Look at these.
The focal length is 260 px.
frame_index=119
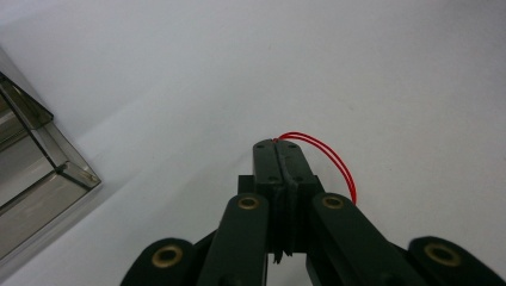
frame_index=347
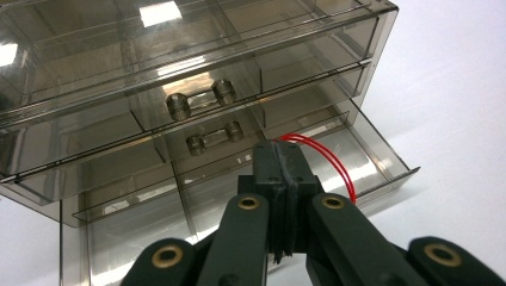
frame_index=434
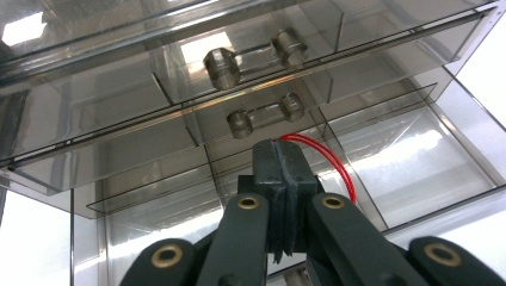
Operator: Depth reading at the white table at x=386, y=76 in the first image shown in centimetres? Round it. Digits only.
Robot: 19
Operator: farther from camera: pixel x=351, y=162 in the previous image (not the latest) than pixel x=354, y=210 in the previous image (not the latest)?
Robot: yes
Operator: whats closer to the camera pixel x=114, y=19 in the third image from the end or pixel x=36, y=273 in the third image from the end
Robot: pixel x=36, y=273 in the third image from the end
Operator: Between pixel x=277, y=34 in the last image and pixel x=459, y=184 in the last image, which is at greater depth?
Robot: pixel x=459, y=184 in the last image
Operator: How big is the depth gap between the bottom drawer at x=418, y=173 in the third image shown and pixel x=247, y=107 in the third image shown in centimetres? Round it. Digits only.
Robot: 3
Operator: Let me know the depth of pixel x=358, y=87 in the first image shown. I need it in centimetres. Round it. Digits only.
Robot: 18
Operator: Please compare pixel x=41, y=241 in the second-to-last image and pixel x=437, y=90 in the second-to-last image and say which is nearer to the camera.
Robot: pixel x=41, y=241 in the second-to-last image
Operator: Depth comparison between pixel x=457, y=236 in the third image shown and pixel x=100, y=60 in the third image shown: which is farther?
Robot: pixel x=457, y=236 in the third image shown
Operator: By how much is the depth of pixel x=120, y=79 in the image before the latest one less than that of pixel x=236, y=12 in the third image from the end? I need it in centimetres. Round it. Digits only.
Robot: 10
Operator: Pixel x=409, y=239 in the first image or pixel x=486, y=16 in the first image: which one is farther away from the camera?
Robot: pixel x=486, y=16 in the first image
